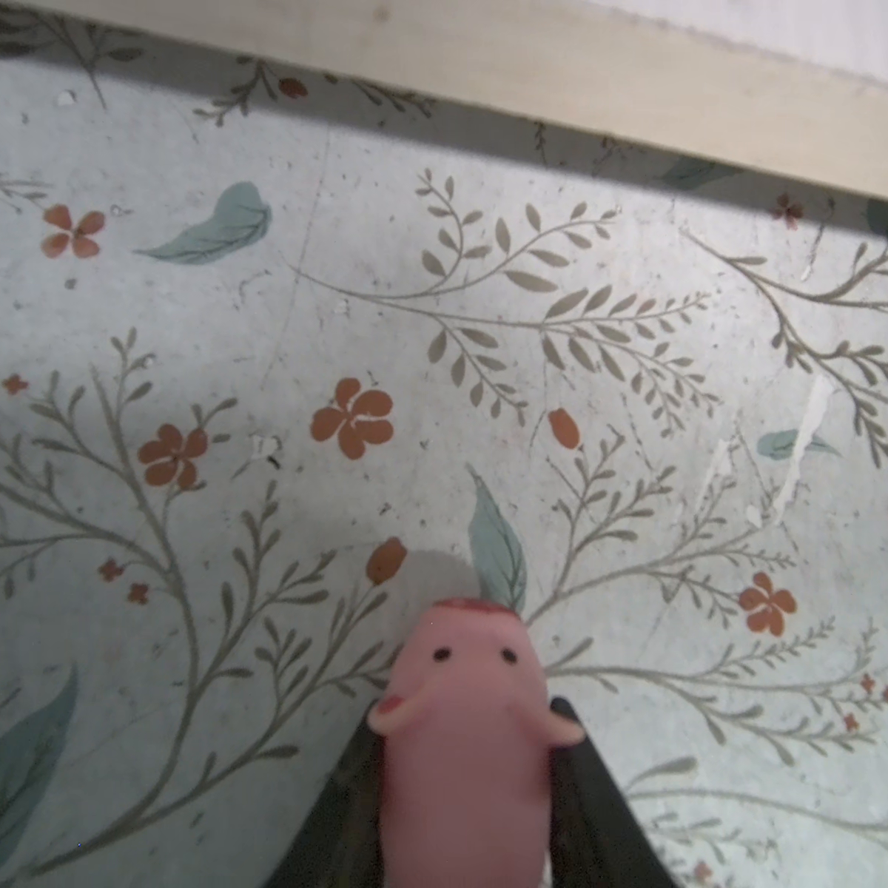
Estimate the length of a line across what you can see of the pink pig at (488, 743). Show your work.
Physical span: about 3.0 cm
Edge pixels: (385, 743), (576, 743)
Apparent span = 576 - 385 = 191 px
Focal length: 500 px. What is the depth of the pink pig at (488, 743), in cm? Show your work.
Depth = focal length * physical span / apparent span = 500 * 3.0 / 191 = 7.9 cm
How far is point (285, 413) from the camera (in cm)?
10.6
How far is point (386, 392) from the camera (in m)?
0.11
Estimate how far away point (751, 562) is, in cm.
12.0
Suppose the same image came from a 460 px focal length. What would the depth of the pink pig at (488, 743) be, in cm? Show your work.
Depth = focal length * physical span / apparent span = 460 * 3.0 / 191 = 7.2 cm
